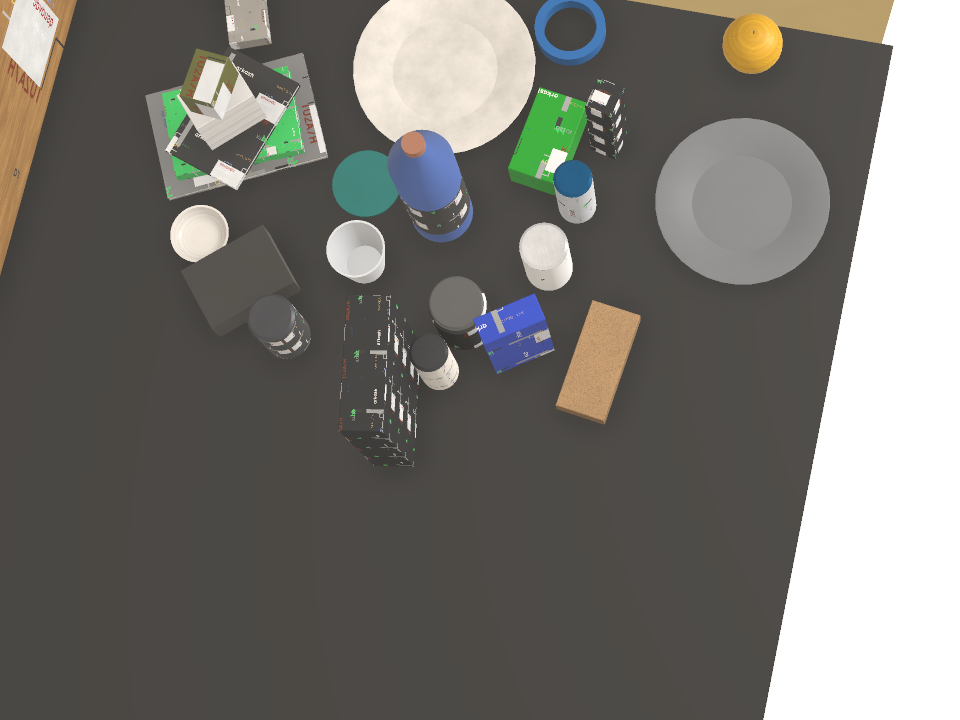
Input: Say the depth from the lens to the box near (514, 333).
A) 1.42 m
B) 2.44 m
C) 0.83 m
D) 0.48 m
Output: B) 2.44 m
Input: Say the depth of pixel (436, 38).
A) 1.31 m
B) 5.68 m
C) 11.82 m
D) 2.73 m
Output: D) 2.73 m
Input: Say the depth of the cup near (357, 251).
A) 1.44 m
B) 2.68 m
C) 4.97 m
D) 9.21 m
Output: B) 2.68 m
